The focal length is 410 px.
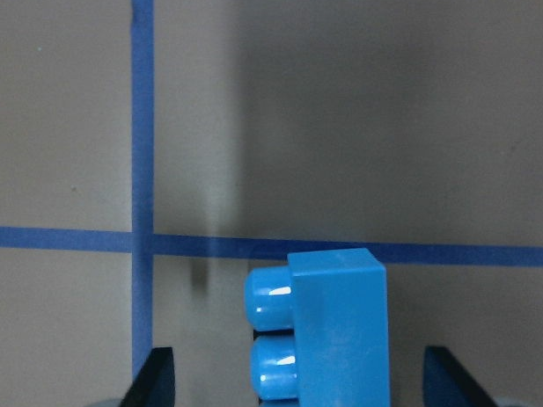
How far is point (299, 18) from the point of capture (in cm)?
18.0

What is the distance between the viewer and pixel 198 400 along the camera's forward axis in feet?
0.663

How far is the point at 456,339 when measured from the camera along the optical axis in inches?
7.85

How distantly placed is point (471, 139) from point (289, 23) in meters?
0.097

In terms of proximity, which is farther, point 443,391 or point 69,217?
point 69,217

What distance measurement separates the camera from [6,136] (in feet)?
0.602

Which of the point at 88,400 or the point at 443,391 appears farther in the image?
the point at 88,400

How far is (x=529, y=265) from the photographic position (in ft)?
0.642

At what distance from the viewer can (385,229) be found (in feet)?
0.630

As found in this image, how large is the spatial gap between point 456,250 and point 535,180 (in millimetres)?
49

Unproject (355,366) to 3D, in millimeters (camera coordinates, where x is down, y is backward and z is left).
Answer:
(67, -168, -35)

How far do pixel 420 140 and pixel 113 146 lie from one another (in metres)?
0.139

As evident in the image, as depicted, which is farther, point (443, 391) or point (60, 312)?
point (60, 312)

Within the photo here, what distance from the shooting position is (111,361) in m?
0.198

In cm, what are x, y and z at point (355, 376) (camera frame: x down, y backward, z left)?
(7.2, -16.9, -3.5)

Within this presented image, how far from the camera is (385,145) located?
0.187 m

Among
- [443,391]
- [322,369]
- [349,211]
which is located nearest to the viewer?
[443,391]

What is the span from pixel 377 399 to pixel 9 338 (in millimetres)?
174

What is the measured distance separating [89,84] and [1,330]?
0.125 meters

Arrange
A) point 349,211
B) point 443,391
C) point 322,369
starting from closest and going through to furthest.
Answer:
point 443,391 → point 322,369 → point 349,211

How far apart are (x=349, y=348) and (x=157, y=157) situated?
0.387 ft

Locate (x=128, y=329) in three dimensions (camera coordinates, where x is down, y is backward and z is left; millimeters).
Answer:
(61, -196, 69)

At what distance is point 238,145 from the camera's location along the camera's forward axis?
0.186m
